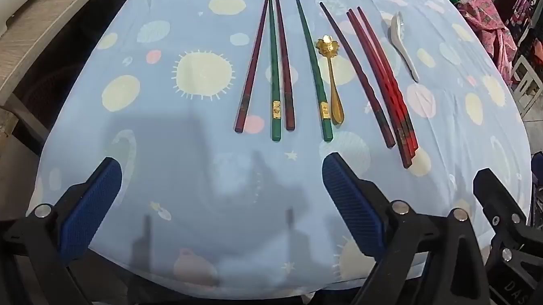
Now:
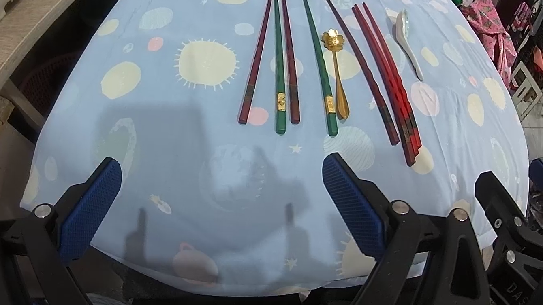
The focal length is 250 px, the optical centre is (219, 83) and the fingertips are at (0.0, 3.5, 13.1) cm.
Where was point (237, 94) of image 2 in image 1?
[233, 103]
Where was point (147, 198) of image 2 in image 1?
[148, 206]
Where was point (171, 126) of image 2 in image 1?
[170, 136]
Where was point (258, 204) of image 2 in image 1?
[257, 210]
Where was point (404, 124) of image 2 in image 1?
[400, 126]
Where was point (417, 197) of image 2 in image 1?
[416, 197]
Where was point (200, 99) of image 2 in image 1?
[198, 109]
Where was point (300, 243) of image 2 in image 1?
[301, 246]
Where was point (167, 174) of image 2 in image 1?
[168, 182]
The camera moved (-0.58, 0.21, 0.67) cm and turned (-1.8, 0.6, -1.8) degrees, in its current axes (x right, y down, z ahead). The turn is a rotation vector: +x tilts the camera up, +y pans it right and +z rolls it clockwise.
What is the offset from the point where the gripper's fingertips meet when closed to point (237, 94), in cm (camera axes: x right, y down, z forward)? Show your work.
Match in image 1: (233, 103)
Lens distortion: small
With the camera's turn undone = (233, 103) rotated by (1.8, -0.6, 1.8) degrees = (230, 95)
Disparity in x = 230 − 237 = -7 px, too small to triangulate
Depth by eye ≈ 22.9 cm
Right of the camera = (x − centre x) × depth / focal length = (237 − 219) × 22.9 / 250 = 1.6 cm
Down from the camera = (y − centre y) × depth / focal length = (94 − 83) × 22.9 / 250 = 1.0 cm
Offset = (right, down, depth) − fingertips = (1.6, 1.0, 22.9) − (0.0, 3.5, 13.1) = (1.6, -2.5, 9.8) cm
Is that point where the fingertips would close? no
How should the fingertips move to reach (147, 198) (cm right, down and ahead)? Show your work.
Match in image 1: (148, 206)
Lens distortion: too large to triangulate
Depth by eye ≈ 17.0 cm
Right of the camera ≈ -5.5 cm
Down from the camera ≈ 8.8 cm
Offset = (right, down, depth) − fingertips = (-5.5, 8.8, 17.0) − (0.0, 3.5, 13.1) = (-5.5, 5.3, 3.9) cm
Is that point where the fingertips would close? no
